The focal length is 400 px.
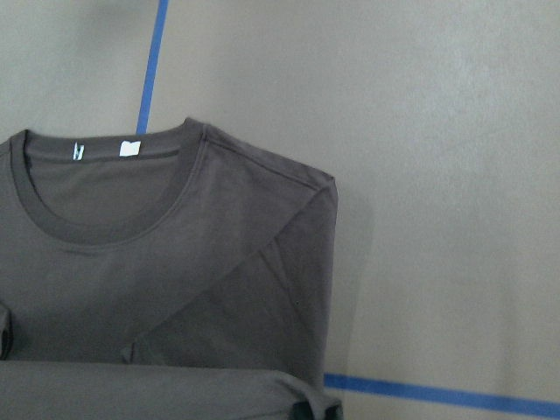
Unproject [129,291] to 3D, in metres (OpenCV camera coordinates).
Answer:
(-0.126, 0.069, 0.336)

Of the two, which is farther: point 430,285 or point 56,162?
point 56,162

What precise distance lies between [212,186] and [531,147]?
0.248m

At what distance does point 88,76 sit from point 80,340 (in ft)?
0.814

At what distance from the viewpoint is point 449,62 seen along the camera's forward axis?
1.066ft

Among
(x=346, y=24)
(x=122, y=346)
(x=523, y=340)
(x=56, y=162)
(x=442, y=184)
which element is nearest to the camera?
(x=523, y=340)

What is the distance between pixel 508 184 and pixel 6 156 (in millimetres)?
447

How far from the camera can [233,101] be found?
35.7cm

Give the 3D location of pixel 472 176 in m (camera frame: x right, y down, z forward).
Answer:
(0.143, -0.024, 0.301)

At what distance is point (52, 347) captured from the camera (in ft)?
1.112

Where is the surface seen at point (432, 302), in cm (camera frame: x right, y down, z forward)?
(10.8, 6.7, 28.8)

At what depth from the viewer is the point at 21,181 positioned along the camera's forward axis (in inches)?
15.09

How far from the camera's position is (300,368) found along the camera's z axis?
0.292 metres

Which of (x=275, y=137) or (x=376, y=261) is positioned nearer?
(x=376, y=261)

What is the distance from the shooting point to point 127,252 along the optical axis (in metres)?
0.344

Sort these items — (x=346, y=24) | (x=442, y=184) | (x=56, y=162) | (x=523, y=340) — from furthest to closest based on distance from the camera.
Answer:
(x=56, y=162)
(x=346, y=24)
(x=442, y=184)
(x=523, y=340)

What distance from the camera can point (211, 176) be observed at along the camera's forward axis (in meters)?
0.344

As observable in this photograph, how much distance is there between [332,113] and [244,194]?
10.0 centimetres

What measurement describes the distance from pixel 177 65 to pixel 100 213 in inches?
6.03

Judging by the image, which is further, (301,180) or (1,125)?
(1,125)

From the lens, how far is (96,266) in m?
0.347

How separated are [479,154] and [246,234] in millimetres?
188

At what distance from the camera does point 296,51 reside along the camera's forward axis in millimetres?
356
